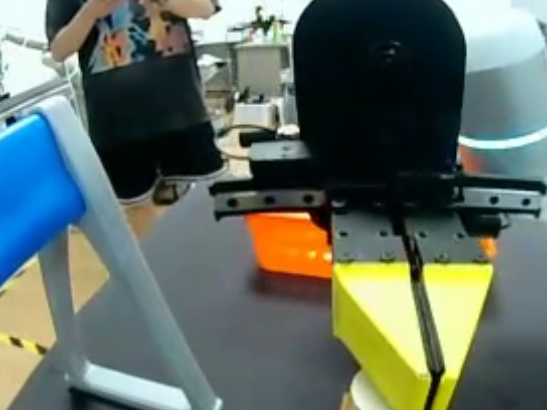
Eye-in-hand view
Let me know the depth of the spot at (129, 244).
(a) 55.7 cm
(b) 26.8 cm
b
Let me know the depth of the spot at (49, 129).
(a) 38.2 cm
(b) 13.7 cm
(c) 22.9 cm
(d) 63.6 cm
c
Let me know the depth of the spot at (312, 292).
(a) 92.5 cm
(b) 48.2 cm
b
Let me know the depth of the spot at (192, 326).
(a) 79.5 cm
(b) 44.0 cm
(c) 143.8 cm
b
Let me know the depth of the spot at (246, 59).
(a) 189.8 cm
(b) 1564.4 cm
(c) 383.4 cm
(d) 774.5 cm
c
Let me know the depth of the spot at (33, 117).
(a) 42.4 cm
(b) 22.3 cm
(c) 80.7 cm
b
